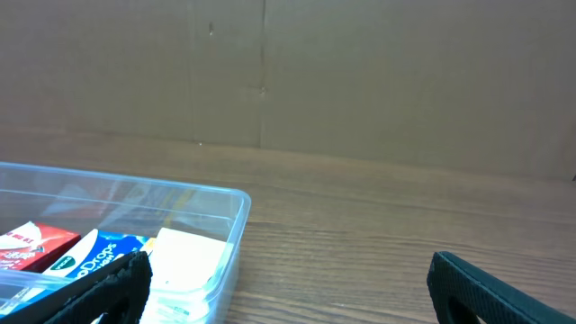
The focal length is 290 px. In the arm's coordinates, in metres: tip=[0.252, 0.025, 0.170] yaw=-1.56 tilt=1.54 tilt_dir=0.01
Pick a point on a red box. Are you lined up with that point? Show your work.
Red box: pixel (37, 243)
Where the gripper would land, going straight down: below the picture
Error right in the picture ≈ -0.245 m
Error up in the picture ≈ 0.156 m
Picture right, in the arm's axes = (cos(yaw), sin(yaw)) = (cos(-1.56), sin(-1.56)) = (0.011, -1.000)
Picture up, in the arm's axes = (-sin(yaw), cos(yaw)) = (1.000, 0.011)
Move = error right × picture right + error up × picture up = -0.245 × (0.011, -1.000) + 0.156 × (1.000, 0.011) = (0.153, 0.247) m
Goal = tip + move = (0.252, 0.025) + (0.153, 0.247) = (0.405, 0.272) m
Length of the move = √(0.153² + 0.247²) = 0.291 m
Lined up (within 0.02 m)? 0.291 ≥ 0.02, so no
